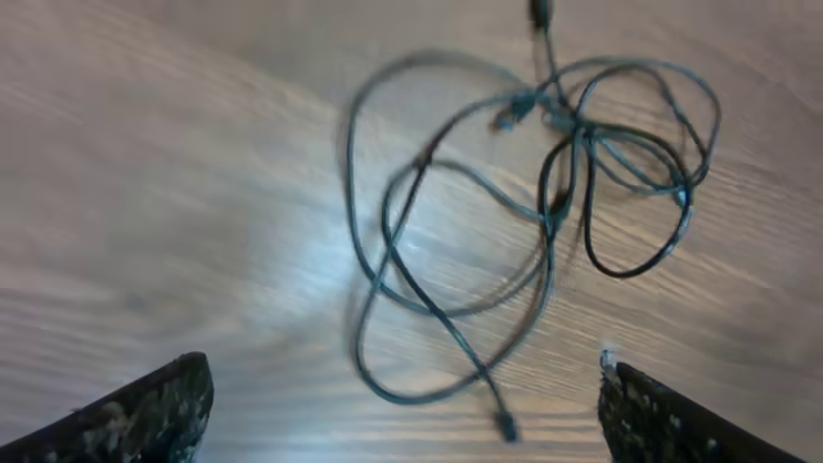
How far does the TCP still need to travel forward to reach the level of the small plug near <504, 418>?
About 154 mm, forward only.
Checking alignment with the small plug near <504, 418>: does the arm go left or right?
It's right for the small plug near <504, 418>.
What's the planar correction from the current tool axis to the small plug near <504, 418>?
Move 71 mm right and 198 mm down.
